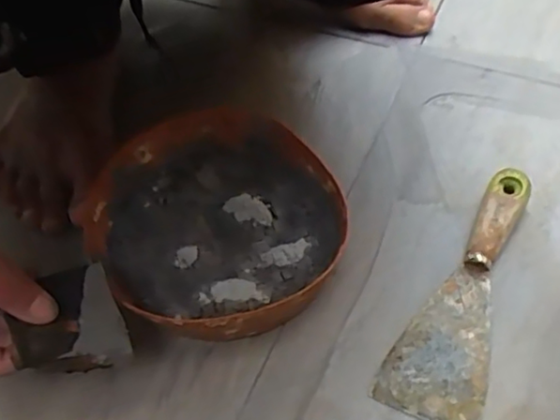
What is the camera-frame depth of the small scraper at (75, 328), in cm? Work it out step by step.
Opposite edges: (12, 340), (120, 311)
Physical size parallel to the image plane ≈ 6.5 cm
Apparent size = √((120 - 12)² + (340 - 311)²) = 112 px
Focal length ≈ 610 px
Distance from the camera = focal length × physical size / apparent size = 610 × 6.5 / 112 = 35.4 cm
